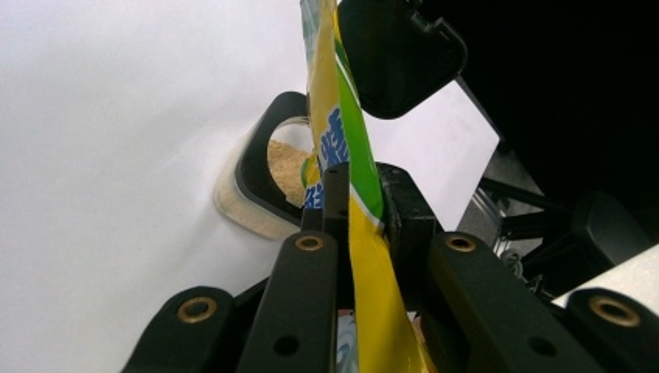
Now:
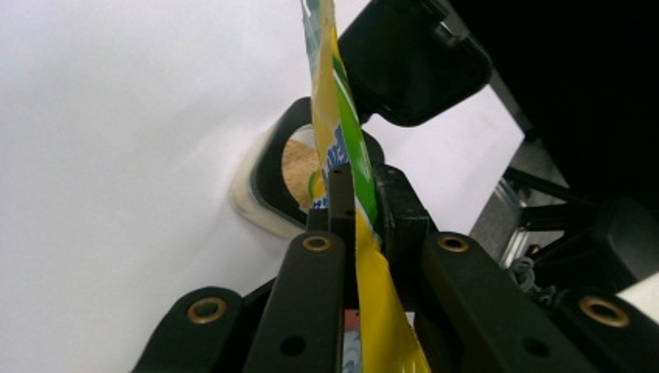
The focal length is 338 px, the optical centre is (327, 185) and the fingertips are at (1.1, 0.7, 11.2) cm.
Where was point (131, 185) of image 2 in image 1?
[110, 188]
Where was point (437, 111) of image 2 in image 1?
[416, 102]
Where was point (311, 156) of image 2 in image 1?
[294, 157]
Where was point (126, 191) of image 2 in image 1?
[105, 195]
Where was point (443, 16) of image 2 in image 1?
[419, 3]
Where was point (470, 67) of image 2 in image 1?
[445, 54]
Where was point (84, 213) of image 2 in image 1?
[60, 218]
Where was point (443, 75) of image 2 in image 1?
[421, 63]
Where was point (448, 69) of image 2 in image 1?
[425, 56]
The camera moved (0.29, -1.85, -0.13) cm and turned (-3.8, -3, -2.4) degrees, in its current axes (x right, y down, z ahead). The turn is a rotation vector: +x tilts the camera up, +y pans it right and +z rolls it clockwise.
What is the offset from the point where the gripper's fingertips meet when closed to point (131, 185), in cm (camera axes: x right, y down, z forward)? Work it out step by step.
Same point in image 1: (110, 188)
Lens distortion: small
Without the rotation = (110, 188) rotated by (3.8, 3, 2.4) degrees = (134, 157)
Shift in y = 157 - 185 = -28 px
Pixels from centre = 157 - 185 = -28 px
Depth = (focal length × move down - pixels from centre × move ahead) / shift = (338 × (-1.85) - (-28) × (-0.13)) / (-28) = (-625.3 - 3.64) / (-28) = -628.94 / (-28) = 22.5 cm
Right of the camera ≈ -13.2 cm
Down from the camera ≈ 0.0 cm
From the fingertips = (right, down, depth) - fingertips = (-13.2, 0.0, 22.5) - (1.1, 0.7, 11.2) = (-14.3, -0.7, 11.3) cm
Between the fingers? no
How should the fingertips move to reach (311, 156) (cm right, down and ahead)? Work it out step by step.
Same point in image 1: (294, 157)
Lens distortion: small
Without the rotation = (294, 157) rotated by (3.8, 3, 2.4) degrees = (313, 133)
Shift in y = 133 - 156 = -23 px
Pixels from centre = 133 - 185 = -52 px
Depth = (focal length × move down - pixels from centre × move ahead) / shift = (338 × (-1.85) - (-52) × (-0.13)) / (-23) = (-625.3 - 6.76) / (-23) = -632.06 / (-23) = 27.5 cm
Right of the camera = (x - centre x) × depth / focal length = (311 - 327) × 27.5 / 338 = -1.3 cm
Down from the camera = (y - centre y) × depth / focal length = (156 - 185) × 27.5 / 338 = -2.4 cm
From the fingertips = (right, down, depth) - fingertips = (-1.3, -2.4, 27.5) - (1.1, 0.7, 11.2) = (-2.4, -3.1, 16.3) cm
Between the fingers? no
